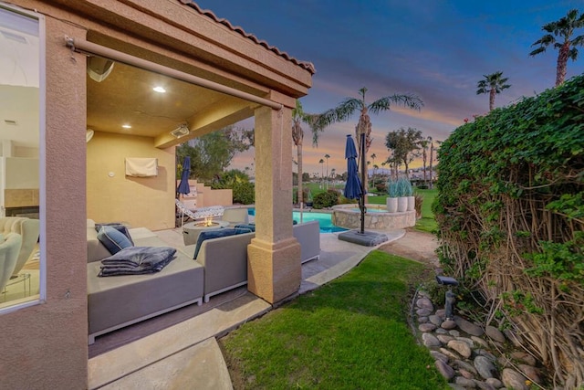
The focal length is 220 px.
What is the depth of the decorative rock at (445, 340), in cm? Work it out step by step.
Edges: (436, 336), (454, 339)
Physical size ≈ 22.4 cm
Size in pixels = √((454 - 436)² + (339 - 336)²) = 18 px
Depth = focal length × physical size / size in pixels = 220 × 22.4 / 18 = 273.8 cm
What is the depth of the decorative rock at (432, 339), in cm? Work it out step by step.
Edges: (421, 334), (439, 347)
Physical size ≈ 28.6 cm
Size in pixels = √((439 - 421)² + (347 - 334)²) = 22 px
Depth = focal length × physical size / size in pixels = 220 × 28.6 / 22 = 286.0 cm
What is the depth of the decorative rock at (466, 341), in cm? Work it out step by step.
Edges: (457, 337), (474, 346)
Physical size ≈ 24.3 cm
Size in pixels = √((474 - 457)² + (346 - 337)²) = 19 px
Depth = focal length × physical size / size in pixels = 220 × 24.3 / 19 = 281.4 cm
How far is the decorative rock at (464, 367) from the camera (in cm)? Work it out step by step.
Edges: (454, 361), (476, 370)
Physical size ≈ 26.3 cm
Size in pixels = √((476 - 454)² + (370 - 361)²) = 24 px
Depth = focal length × physical size / size in pixels = 220 × 26.3 / 24 = 241.1 cm
